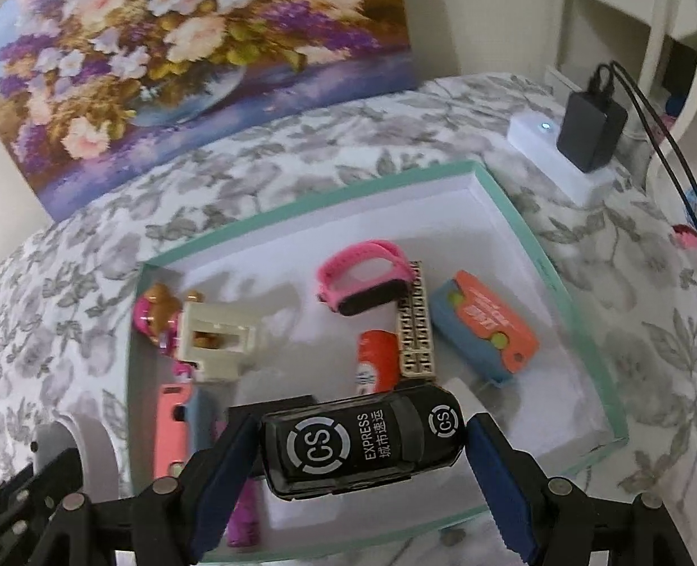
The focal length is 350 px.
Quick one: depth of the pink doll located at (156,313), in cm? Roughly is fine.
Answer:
22 centimeters
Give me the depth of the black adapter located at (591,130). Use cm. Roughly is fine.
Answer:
21 centimeters
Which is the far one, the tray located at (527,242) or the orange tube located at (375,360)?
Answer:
the tray
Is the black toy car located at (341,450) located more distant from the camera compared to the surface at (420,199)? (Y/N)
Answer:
N
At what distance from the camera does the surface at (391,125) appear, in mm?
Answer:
351 millimeters
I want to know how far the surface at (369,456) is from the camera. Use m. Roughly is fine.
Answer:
0.09 meters
